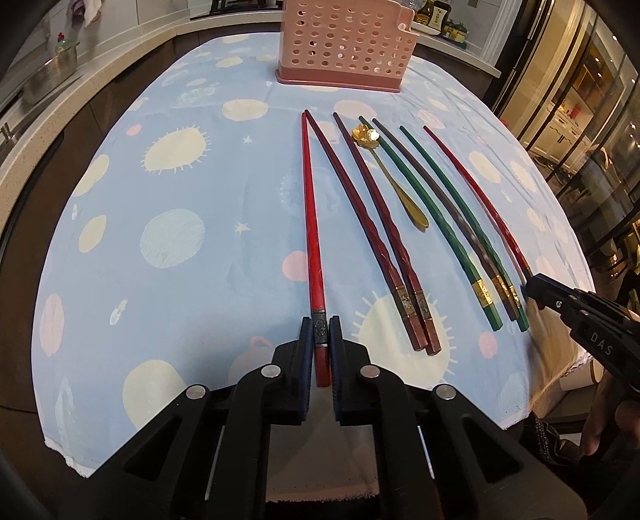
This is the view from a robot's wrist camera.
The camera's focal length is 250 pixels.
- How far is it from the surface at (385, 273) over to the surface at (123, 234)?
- Approximately 18.3 centimeters.
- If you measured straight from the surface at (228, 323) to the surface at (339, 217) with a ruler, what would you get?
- Approximately 9.7 centimeters.
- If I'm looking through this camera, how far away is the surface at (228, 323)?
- Approximately 12.1 centimeters.
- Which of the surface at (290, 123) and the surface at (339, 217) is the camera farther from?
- The surface at (290, 123).
